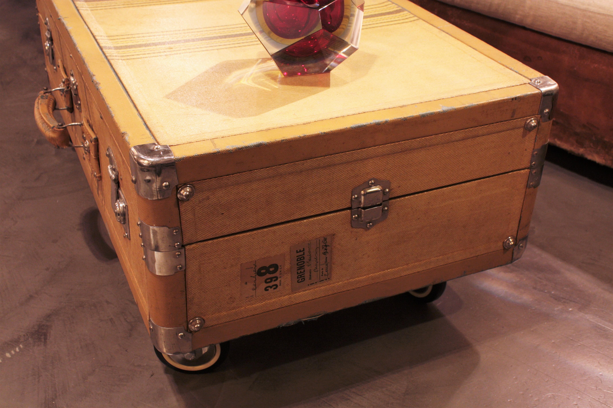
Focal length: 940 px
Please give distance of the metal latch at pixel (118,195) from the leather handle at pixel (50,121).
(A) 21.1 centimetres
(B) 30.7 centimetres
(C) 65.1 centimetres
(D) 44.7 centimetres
A

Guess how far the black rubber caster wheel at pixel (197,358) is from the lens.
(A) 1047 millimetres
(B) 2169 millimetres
A

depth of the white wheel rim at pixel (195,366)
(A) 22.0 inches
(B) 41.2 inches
B

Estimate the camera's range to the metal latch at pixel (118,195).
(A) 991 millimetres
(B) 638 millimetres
A

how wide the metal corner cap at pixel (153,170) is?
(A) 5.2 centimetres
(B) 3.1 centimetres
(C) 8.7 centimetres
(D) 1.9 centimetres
A

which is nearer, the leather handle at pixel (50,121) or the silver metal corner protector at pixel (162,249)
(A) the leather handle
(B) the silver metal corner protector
B

